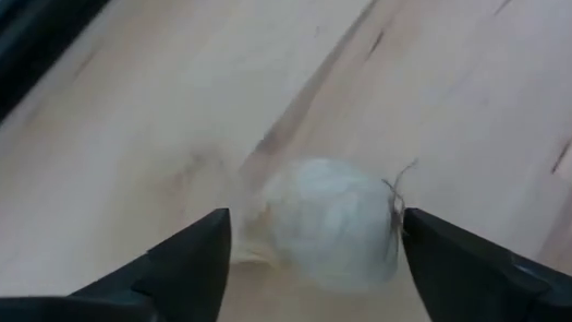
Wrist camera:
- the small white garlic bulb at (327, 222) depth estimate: 3.8 in
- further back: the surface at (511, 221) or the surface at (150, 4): the surface at (150, 4)
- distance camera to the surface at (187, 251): 3.0 in
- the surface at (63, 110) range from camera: 6.0 in
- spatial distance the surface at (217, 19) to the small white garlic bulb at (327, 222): 4.1 in
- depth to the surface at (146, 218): 5.5 in
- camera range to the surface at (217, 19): 6.1 in
